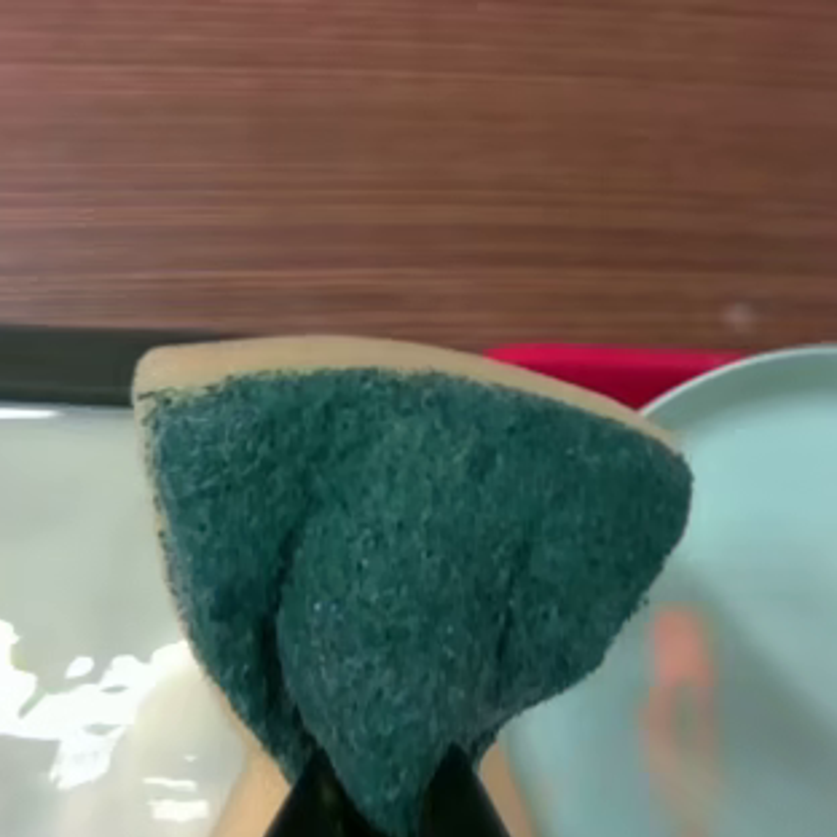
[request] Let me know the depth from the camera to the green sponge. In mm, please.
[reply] 80
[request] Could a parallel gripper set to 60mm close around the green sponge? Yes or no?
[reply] yes
